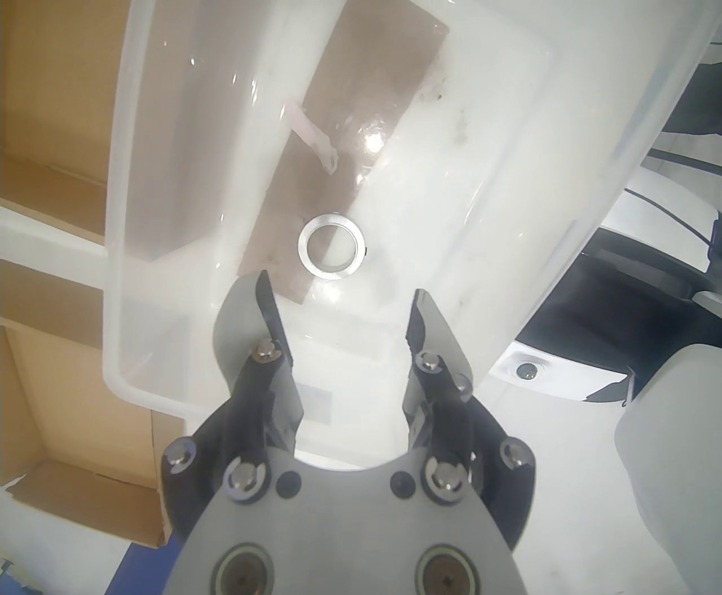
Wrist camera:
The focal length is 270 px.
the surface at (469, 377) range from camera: 8.9 cm
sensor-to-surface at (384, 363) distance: 25.5 cm
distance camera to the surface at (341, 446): 18.1 cm
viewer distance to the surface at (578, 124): 17.3 cm
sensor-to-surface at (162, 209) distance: 15.0 cm
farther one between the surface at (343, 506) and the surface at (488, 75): the surface at (488, 75)
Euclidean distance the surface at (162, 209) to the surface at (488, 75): 21.7 cm
